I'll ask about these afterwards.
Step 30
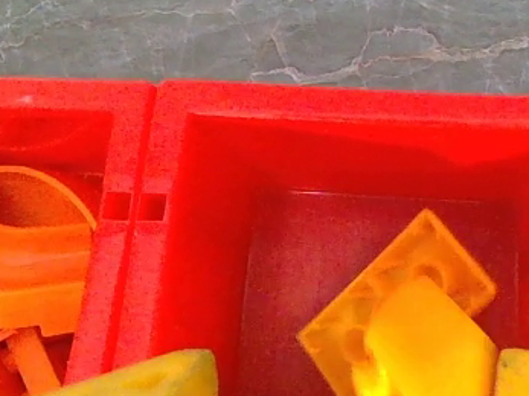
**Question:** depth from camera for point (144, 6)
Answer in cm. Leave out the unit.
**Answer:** 26.4

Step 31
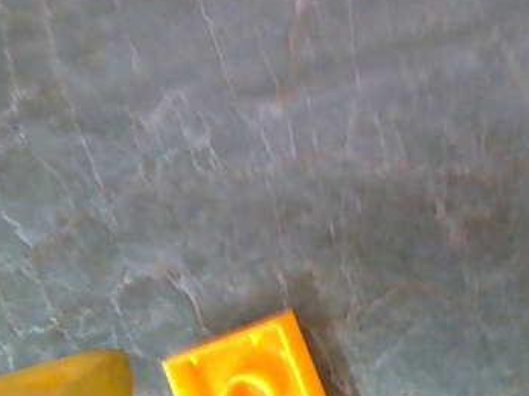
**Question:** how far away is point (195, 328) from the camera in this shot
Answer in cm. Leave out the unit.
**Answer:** 16.0

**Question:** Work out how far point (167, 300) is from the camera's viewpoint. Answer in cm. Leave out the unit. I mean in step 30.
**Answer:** 15.2

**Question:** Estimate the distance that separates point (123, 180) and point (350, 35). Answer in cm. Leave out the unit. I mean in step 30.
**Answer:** 12.5

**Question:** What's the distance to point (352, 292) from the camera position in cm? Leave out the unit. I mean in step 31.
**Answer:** 14.5

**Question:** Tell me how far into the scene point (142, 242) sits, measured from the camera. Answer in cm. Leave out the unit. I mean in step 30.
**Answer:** 15.2

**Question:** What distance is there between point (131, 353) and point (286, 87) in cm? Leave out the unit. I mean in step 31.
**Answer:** 8.1

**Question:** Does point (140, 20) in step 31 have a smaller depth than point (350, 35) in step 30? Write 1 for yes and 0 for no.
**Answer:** 1

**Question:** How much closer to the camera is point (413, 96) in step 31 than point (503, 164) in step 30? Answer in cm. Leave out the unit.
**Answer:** 2.6

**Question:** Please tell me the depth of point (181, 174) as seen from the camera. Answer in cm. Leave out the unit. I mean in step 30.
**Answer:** 15.6

